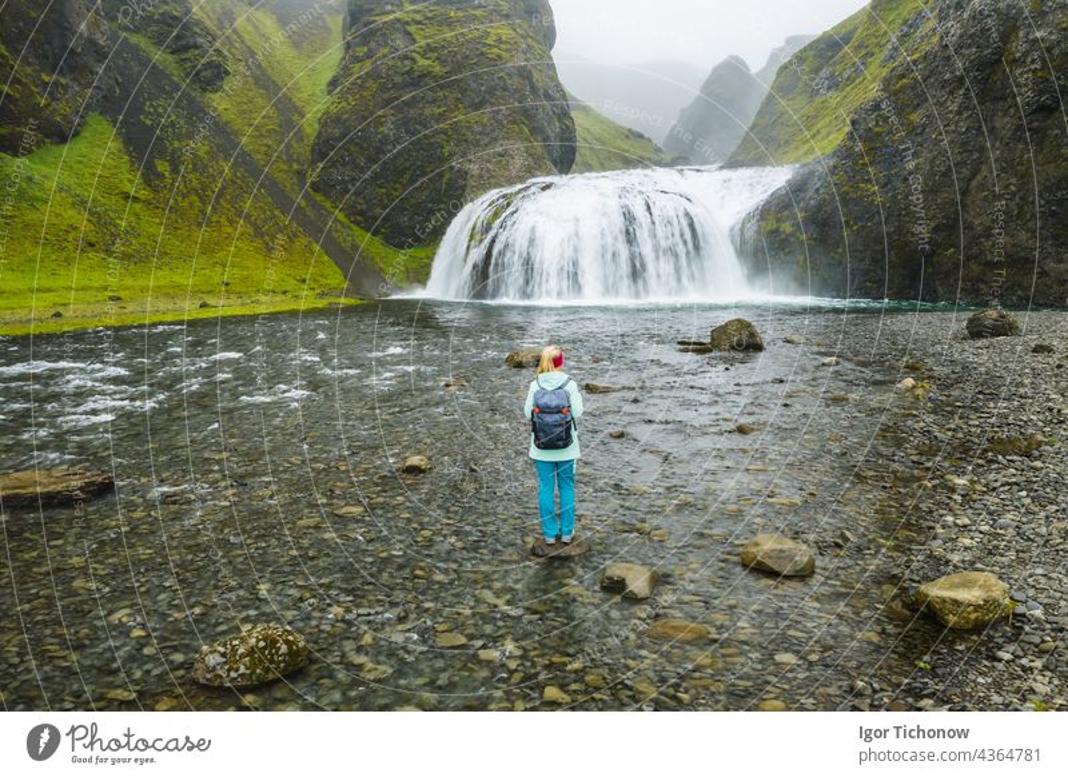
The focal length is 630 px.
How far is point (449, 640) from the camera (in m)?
6.79
